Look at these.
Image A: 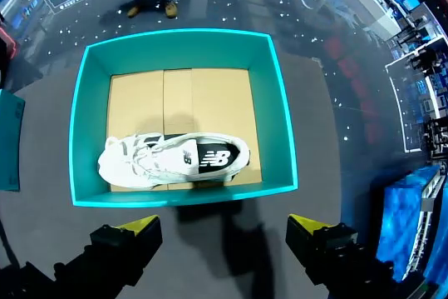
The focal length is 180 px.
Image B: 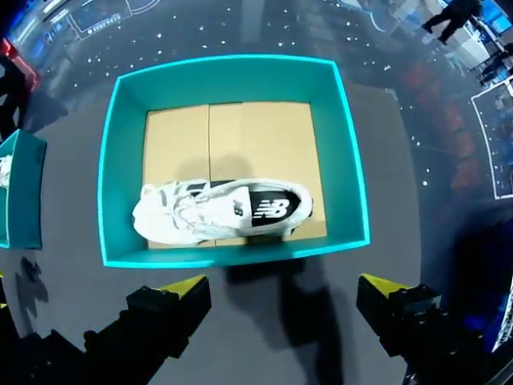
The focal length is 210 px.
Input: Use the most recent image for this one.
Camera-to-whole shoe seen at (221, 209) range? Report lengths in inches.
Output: 10.5 inches
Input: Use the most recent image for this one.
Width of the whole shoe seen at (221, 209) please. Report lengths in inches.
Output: 3.1 inches
